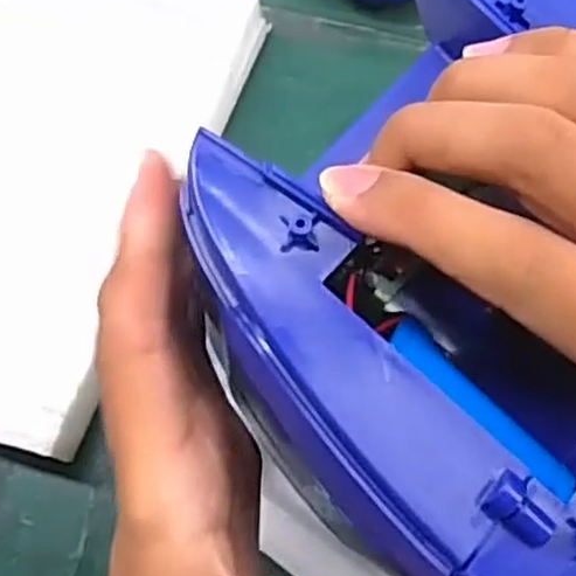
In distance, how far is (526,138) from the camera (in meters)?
0.178

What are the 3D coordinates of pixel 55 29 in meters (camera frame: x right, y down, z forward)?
(-0.150, -0.168, 0.497)

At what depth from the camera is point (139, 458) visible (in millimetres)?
217

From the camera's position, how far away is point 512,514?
7.30 inches

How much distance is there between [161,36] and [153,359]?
323 millimetres

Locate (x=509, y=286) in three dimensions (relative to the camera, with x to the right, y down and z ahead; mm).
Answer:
(51, -1, 178)

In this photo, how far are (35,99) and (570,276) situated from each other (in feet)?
1.369

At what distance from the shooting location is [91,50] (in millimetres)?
499

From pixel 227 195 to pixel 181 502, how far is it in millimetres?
81

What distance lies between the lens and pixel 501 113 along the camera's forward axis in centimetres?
18.1

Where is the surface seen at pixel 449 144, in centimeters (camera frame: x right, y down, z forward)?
(4.0, -3.6, 19.0)

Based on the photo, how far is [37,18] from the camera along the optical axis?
0.496 m

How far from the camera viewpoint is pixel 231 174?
0.210m

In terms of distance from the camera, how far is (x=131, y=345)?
218mm

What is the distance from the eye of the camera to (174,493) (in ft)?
0.709
